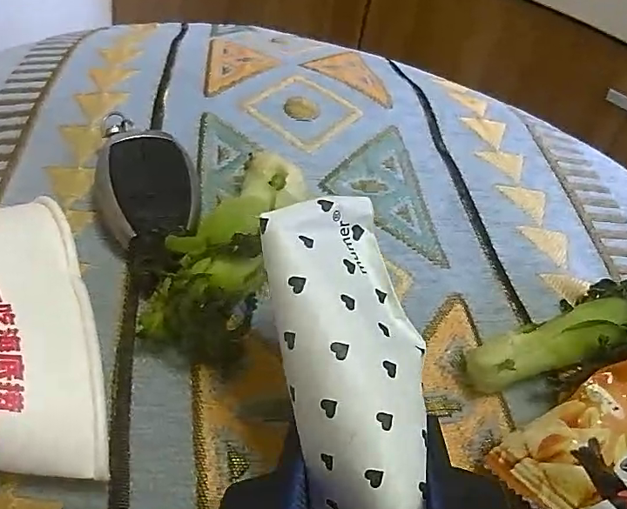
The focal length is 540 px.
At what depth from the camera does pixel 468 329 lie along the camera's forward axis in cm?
16.9

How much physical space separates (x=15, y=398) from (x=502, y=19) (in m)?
0.416

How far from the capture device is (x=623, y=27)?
31.7cm

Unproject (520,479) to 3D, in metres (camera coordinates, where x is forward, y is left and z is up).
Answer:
(0.118, -0.051, -0.056)

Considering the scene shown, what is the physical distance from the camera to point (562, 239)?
210 mm

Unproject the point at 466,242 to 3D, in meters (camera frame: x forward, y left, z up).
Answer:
(0.200, -0.059, 0.005)

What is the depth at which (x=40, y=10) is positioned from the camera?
0.560 m

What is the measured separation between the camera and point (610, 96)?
1.157 ft

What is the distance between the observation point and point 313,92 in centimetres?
25.7

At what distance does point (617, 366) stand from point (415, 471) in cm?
8.7

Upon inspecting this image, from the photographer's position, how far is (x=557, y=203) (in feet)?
0.746

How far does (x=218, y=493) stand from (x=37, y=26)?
0.658 metres

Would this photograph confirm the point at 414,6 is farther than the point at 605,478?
Yes

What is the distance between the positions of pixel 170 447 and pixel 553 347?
0.112 meters

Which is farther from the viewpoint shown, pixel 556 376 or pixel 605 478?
pixel 556 376

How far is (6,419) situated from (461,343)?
13.2 centimetres

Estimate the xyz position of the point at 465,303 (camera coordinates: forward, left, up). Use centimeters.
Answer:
(17.7, -5.2, -1.6)

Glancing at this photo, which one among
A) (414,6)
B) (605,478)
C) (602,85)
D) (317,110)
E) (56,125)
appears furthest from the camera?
(414,6)

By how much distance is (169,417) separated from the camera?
0.132 metres

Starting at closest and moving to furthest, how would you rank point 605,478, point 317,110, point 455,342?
point 605,478 < point 455,342 < point 317,110

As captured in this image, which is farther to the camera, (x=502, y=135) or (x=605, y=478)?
(x=502, y=135)

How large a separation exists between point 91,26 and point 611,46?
2.045 feet

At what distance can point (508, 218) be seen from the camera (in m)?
0.213
